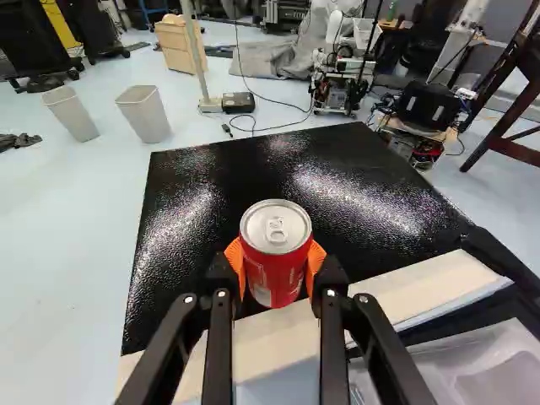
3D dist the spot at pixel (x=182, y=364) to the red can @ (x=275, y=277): 8.4 centimetres.
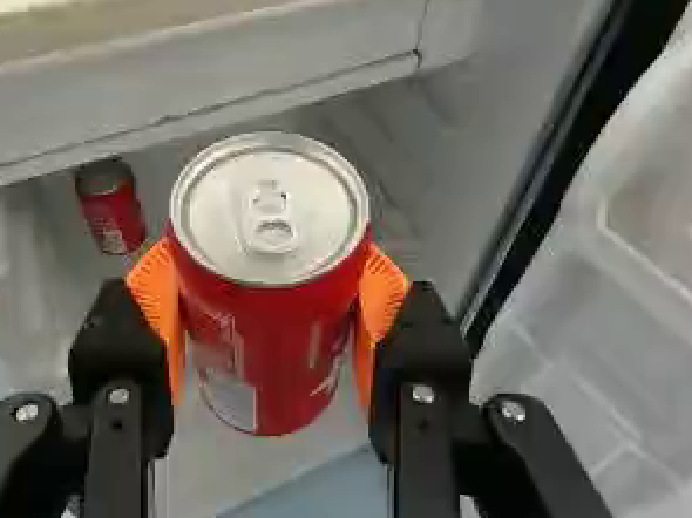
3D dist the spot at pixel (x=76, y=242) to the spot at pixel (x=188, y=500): 39.6 centimetres.
